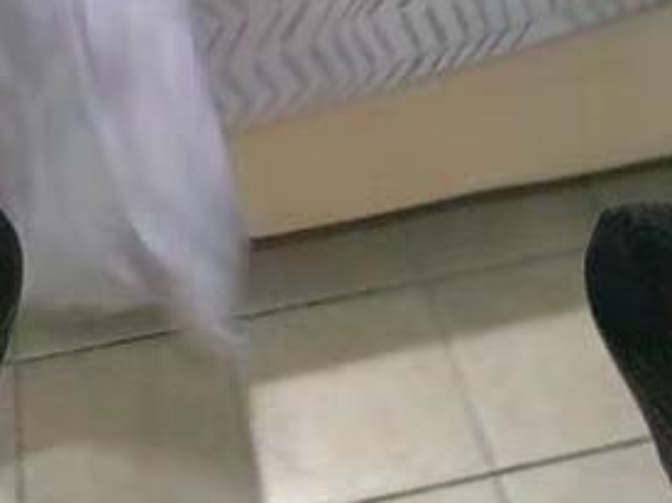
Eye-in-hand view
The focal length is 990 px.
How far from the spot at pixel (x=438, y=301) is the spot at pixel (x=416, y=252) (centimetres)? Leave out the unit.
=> 5.6
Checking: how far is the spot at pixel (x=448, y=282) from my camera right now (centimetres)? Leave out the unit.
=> 94.1
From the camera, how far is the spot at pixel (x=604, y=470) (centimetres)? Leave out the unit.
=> 84.4
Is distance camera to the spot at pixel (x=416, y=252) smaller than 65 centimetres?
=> no
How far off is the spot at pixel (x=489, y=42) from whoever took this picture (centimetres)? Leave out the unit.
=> 72.7
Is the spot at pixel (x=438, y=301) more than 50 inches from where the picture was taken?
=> no
